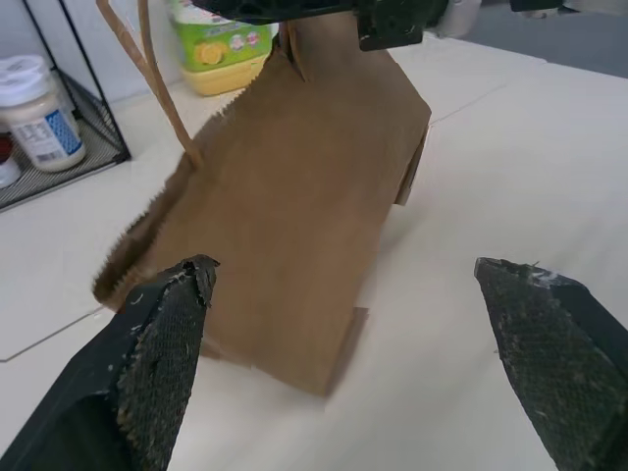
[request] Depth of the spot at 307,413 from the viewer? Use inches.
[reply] 9.3in.
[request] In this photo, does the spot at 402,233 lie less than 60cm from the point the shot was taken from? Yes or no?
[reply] Yes.
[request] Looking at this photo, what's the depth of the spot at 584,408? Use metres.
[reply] 0.064m.
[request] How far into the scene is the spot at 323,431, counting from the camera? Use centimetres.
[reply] 22.9cm.
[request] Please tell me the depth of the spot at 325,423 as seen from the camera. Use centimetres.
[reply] 23.2cm.
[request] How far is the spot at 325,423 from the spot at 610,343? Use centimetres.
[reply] 20.0cm.
